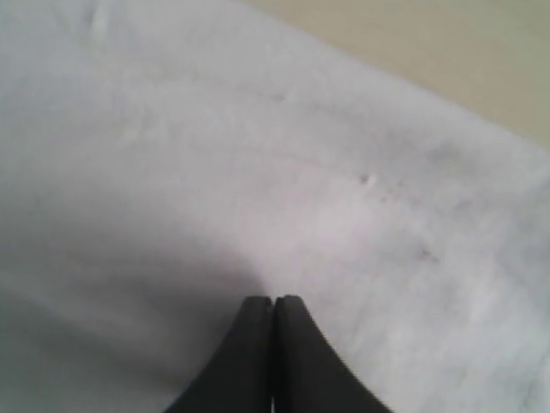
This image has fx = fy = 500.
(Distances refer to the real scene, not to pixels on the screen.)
**Question:** Compute the norm of the vector from the spot at 39,346 to the spot at 340,118.
**Answer:** 9.9 cm

**Question:** The spot at 31,266 is it farther from camera than the spot at 340,118? (Y/N)
**Answer:** N

**Question:** The spot at 157,289 — depth?
**Answer:** 12.7 cm

**Question:** Between the spot at 31,165 and the spot at 157,289, what's the distance?
**Answer:** 4.5 cm

**Question:** So how far away from us is the spot at 39,346 in this picture?
**Answer:** 11.9 cm

**Question:** Looking at this photo, what's the depth of the spot at 31,165?
**Answer:** 12.6 cm

**Question:** From this vantage point, how far off is the spot at 355,334?
**Answer:** 13.6 cm

**Question:** How far does the camera sit from the spot at 326,167?
**Answer:** 14.4 cm

